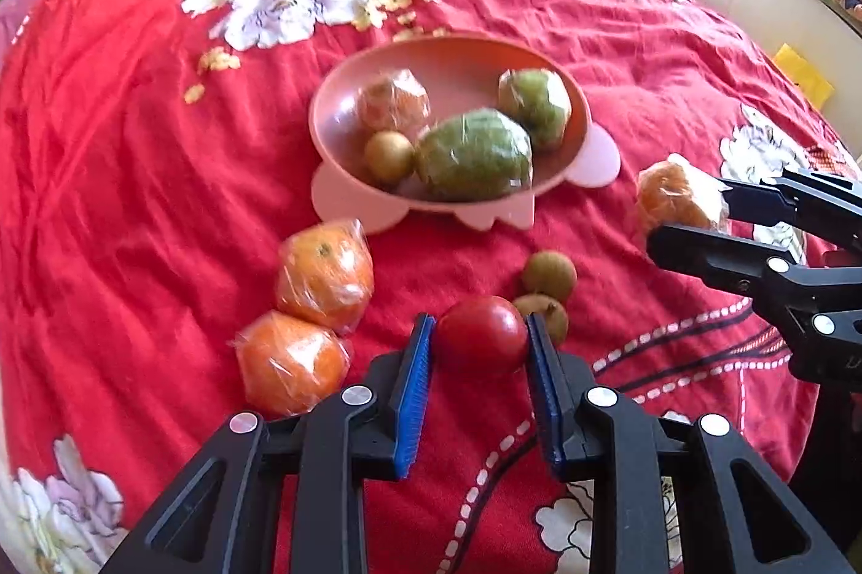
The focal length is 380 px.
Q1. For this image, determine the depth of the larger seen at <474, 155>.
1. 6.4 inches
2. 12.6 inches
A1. 1

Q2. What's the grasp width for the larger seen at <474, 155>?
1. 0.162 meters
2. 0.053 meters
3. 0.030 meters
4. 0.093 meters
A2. 2

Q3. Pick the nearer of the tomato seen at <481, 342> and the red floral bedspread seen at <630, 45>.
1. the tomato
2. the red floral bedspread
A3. 1

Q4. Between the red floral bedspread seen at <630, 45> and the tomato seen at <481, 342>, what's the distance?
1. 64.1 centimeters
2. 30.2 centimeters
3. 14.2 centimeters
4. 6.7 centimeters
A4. 2

